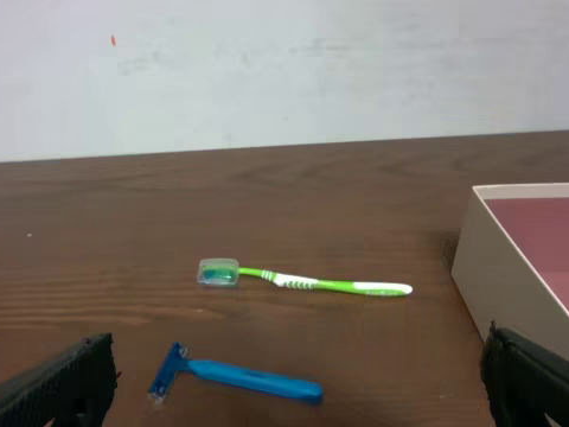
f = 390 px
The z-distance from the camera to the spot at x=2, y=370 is 11.2 inches.
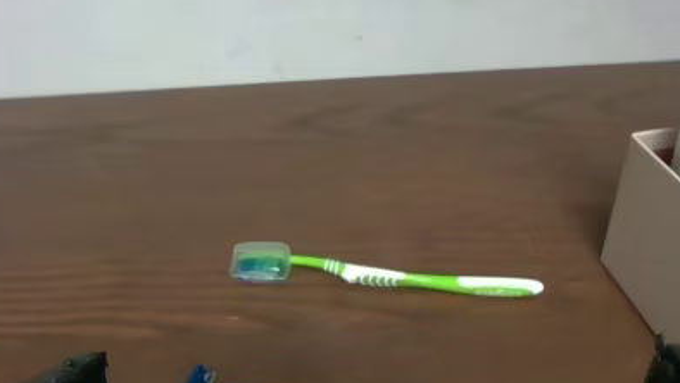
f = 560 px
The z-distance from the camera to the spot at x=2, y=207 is 17.1 inches.
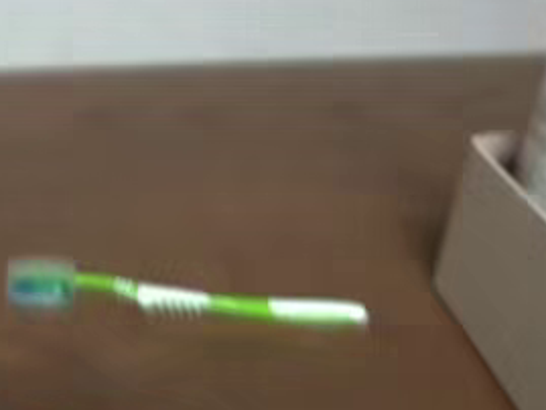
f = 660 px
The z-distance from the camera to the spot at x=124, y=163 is 18.0 inches.
